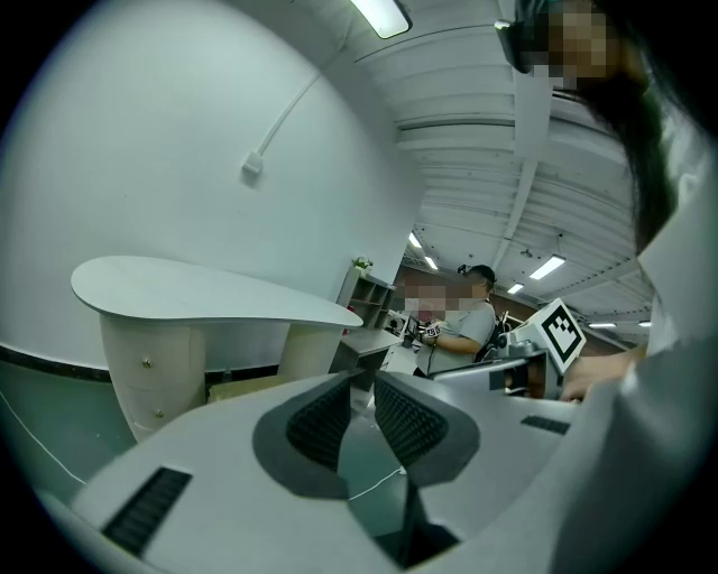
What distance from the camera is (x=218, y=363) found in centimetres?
84.4

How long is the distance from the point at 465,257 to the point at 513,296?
2.303 m

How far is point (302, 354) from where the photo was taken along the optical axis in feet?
2.593

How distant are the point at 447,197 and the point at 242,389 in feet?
9.945

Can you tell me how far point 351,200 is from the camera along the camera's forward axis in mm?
1302

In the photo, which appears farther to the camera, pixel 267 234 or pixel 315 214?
pixel 315 214

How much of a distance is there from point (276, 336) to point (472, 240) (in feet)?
12.561

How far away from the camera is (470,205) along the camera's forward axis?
2172 millimetres

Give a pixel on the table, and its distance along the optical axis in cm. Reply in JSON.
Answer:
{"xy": [202, 295], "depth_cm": 41.1}

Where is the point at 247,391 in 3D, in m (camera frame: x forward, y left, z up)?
(0.507, 0.423, -0.395)

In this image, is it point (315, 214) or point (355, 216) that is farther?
point (355, 216)

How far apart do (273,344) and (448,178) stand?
2667 millimetres

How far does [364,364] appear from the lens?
6.302 ft

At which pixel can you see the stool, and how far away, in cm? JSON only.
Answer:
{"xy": [242, 386], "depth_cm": 52.3}

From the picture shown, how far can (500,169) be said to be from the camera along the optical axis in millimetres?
1289

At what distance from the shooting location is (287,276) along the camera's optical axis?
1.089 metres

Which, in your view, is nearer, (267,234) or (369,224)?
(267,234)

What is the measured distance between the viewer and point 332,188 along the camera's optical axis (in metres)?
1.131

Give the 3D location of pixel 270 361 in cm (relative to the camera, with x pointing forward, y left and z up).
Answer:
(117.0, 69.4, -58.4)
